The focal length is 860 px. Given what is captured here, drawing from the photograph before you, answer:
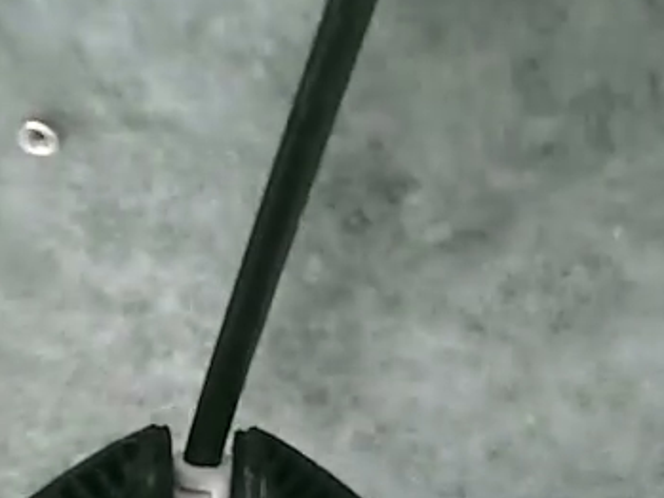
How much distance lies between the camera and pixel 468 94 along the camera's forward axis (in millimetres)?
137

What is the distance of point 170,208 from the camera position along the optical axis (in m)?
0.143

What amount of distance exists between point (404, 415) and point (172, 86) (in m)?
0.083

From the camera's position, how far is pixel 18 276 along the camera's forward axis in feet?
0.488

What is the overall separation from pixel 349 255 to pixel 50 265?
0.053 m

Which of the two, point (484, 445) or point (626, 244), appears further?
point (484, 445)

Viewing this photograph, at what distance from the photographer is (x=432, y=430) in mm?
178

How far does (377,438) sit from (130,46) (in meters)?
0.095

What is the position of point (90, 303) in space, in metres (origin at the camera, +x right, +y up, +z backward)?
(-0.044, -0.010, -0.153)

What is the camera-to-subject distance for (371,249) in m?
0.152

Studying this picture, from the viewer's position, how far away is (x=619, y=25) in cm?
13.3

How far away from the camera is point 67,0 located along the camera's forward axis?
0.123m

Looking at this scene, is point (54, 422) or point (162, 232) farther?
point (54, 422)

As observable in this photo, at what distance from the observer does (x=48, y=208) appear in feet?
0.464

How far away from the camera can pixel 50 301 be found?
15.2 centimetres

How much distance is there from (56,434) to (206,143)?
0.244ft

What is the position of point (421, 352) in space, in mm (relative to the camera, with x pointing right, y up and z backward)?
(17, -20, -166)

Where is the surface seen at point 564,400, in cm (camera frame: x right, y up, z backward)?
(4.5, -3.0, -17.5)

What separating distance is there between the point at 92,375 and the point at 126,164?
4.7cm

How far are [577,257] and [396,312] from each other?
0.106 ft
